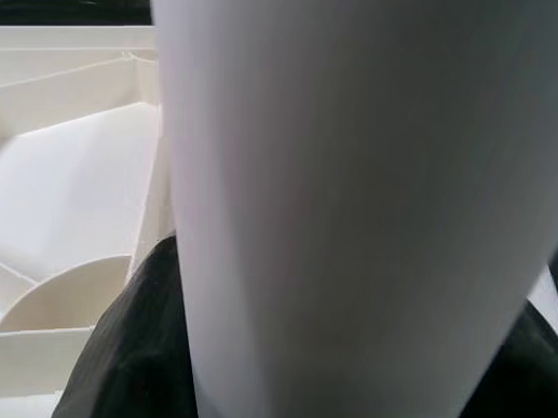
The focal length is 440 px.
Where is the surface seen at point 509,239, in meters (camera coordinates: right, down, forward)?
(0.028, 0.004, 0.055)

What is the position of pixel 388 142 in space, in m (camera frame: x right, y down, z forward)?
(0.011, -0.007, 0.045)

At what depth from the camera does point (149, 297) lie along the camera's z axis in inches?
2.47

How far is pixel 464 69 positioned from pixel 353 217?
1.9 cm

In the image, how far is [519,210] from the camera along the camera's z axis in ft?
0.171

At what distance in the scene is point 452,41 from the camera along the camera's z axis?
0.132 ft

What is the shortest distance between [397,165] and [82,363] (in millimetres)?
50

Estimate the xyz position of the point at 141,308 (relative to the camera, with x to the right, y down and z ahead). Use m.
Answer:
(-0.019, 0.014, 0.061)

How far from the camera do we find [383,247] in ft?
0.171

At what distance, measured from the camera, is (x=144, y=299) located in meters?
0.062

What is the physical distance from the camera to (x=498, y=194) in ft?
0.164

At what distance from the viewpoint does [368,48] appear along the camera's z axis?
0.133ft

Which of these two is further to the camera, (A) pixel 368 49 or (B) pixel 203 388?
(B) pixel 203 388

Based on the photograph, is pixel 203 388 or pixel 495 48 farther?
pixel 203 388

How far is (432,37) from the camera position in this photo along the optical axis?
0.040 m

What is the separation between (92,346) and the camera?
6.2 centimetres

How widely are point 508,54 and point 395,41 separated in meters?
0.011
